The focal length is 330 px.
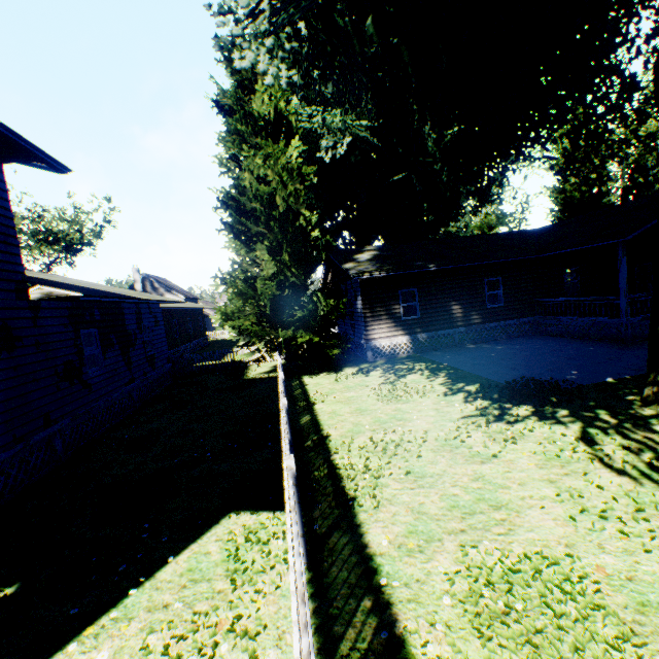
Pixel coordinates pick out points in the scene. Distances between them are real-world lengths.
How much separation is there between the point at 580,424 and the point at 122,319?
52.0 ft

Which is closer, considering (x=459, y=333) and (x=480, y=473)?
(x=480, y=473)

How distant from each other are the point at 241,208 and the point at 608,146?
14082 mm

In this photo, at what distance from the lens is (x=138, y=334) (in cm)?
1516

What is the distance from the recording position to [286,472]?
3.98m

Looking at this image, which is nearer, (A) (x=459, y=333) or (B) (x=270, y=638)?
(B) (x=270, y=638)

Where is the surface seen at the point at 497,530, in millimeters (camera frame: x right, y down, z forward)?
(2355, 2816, 4609)

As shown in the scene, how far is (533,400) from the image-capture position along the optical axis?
9.22 metres

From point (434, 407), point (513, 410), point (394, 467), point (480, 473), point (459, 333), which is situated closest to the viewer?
point (480, 473)

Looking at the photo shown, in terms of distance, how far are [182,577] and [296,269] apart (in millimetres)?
11406

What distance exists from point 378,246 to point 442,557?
1974 cm

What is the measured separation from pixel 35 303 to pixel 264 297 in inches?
279

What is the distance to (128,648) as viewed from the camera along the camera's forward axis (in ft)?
11.9

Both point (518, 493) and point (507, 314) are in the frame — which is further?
point (507, 314)

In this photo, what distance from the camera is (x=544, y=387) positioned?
1005cm

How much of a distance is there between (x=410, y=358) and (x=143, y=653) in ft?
48.7

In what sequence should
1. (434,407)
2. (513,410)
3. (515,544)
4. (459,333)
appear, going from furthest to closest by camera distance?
(459,333), (434,407), (513,410), (515,544)

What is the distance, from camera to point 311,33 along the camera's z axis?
887cm

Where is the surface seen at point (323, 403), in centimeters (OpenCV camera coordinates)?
(-20, 255, 1141)

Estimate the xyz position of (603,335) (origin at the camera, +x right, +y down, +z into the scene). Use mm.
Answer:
(12570, 259, 15094)

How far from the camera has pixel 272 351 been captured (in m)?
15.2

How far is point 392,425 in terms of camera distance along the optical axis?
870 cm

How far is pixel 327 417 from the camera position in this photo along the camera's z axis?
32.6ft
